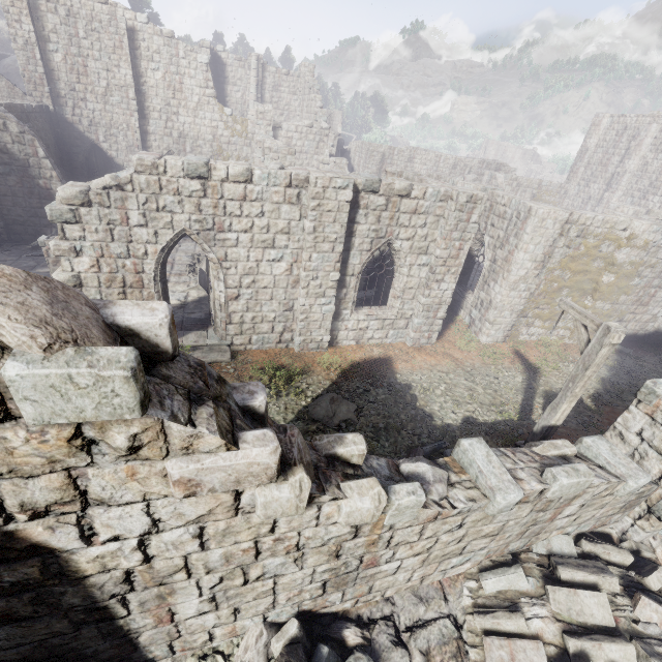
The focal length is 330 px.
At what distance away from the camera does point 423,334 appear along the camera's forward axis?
14.2 m

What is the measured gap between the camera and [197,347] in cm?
1199

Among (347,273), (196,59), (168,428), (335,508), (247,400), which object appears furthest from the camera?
(196,59)

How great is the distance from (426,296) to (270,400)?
23.8ft

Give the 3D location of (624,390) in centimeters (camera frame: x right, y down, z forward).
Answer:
(1168, 237, 1318)

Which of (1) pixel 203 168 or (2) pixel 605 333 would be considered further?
(1) pixel 203 168

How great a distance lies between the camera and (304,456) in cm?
283

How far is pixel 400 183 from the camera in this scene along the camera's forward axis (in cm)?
1077

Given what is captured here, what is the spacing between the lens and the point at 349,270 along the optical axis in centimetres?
1204

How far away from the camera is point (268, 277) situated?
37.3ft

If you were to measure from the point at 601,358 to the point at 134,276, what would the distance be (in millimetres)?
12189

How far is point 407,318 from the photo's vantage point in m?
14.0

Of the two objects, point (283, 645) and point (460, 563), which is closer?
point (283, 645)

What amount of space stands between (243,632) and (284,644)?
546 mm

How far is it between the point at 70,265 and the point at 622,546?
1423 cm

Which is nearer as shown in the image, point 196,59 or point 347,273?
point 347,273

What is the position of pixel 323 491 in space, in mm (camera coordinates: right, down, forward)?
(-68, 1414, 2910)

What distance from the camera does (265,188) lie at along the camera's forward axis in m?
9.83

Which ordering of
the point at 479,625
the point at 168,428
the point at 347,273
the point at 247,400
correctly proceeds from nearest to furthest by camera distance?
1. the point at 168,428
2. the point at 247,400
3. the point at 479,625
4. the point at 347,273

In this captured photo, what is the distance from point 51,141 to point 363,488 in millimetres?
30084

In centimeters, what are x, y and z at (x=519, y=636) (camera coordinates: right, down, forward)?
(243, 393, 426)

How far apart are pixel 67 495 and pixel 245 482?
1073 mm

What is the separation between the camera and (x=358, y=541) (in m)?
3.54
